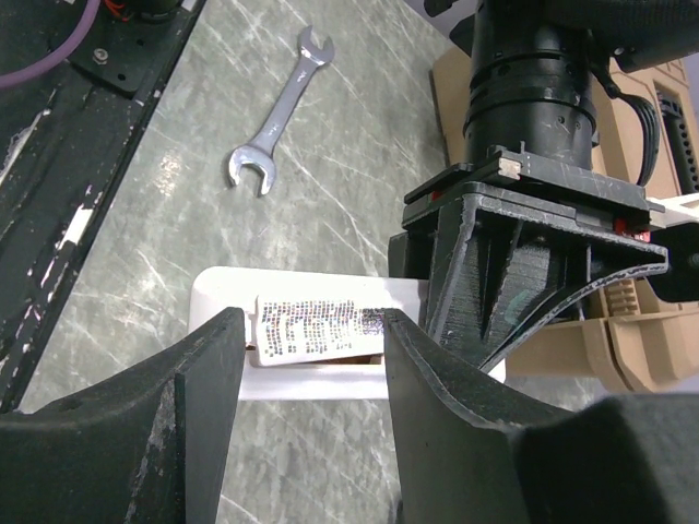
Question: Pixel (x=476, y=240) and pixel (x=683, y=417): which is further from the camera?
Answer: Pixel (x=476, y=240), I'd say.

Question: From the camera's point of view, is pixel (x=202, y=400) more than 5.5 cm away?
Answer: Yes

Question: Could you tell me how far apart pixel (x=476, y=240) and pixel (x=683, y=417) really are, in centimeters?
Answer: Just about 15.9 cm.

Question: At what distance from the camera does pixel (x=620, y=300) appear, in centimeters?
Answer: Estimated at 43.2 cm.

